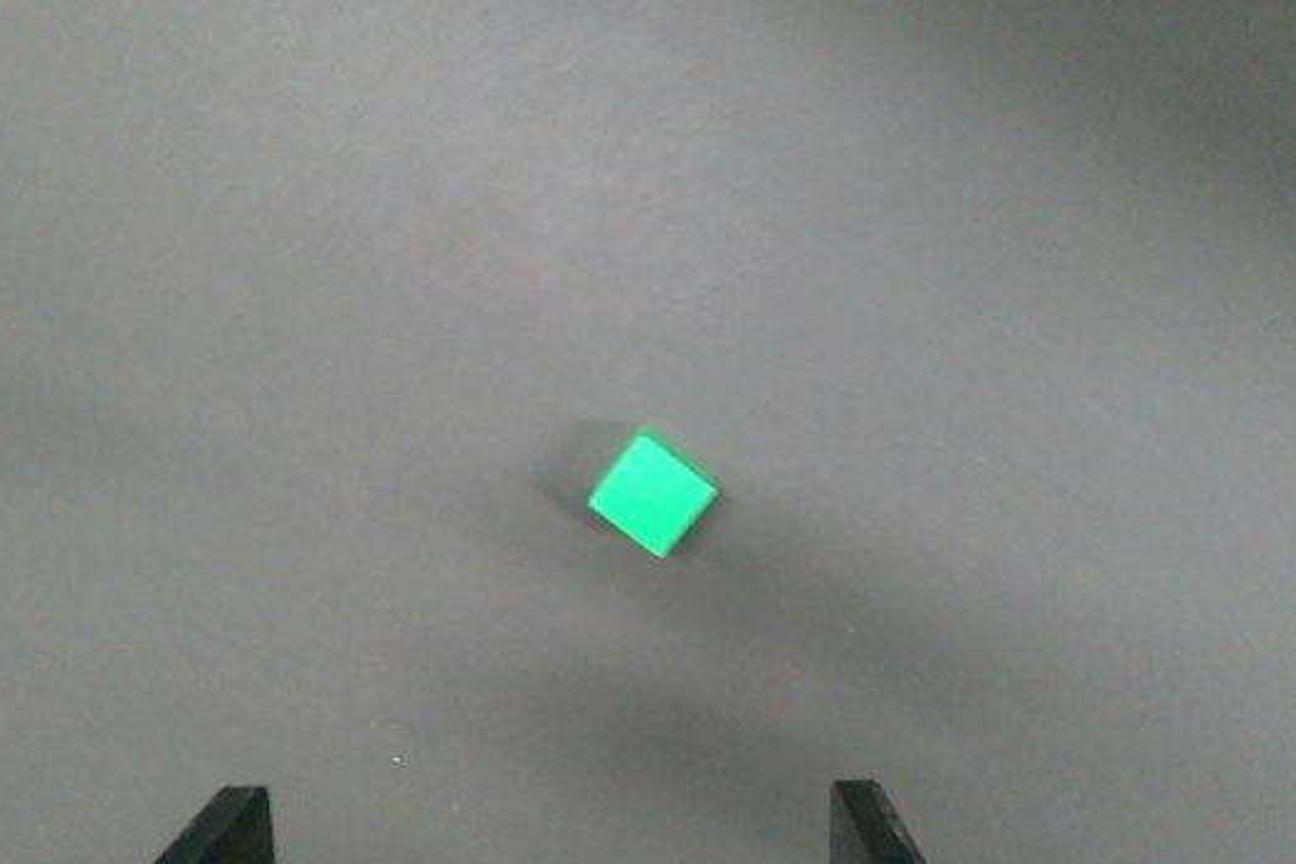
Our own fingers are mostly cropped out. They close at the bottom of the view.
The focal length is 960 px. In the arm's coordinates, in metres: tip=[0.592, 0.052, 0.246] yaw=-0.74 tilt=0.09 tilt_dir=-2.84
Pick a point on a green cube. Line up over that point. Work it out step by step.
Green cube: pixel (652, 492)
Spot straight below the gripper: (617, 533)
Gap right in the image ≈ 0.016 m
Gap up in the image ≈ 0.023 m
Image right, in the arm's axes = (cos(yaw), sin(yaw)) = (cos(-0.74), sin(-0.74)) = (0.738, -0.674)
Image up, in the arm's axes = (-sin(yaw), cos(yaw)) = (0.674, 0.738)
Move = gap right × image right + gap up × image up = 0.016 × (0.738, -0.674) + 0.023 × (0.674, 0.738) = (0.027, 0.006) m
Target = tip + move = (0.592, 0.052) + (0.027, 0.006) = (0.619, 0.058) m
Length of the move = √(0.027² + 0.006²) = 0.028 m
Lined up to begin with (within 0.02 m)? 0.028 ≥ 0.02, so no
